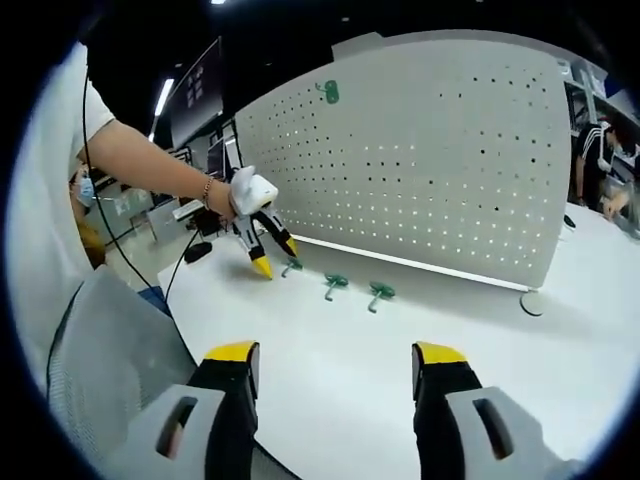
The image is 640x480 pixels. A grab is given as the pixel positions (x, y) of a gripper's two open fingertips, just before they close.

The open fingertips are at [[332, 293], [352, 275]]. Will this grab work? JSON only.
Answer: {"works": true}

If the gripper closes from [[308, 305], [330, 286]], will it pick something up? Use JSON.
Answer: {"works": false, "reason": "misses"}

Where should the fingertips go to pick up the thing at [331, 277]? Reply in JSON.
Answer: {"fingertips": [[326, 294], [342, 272]]}

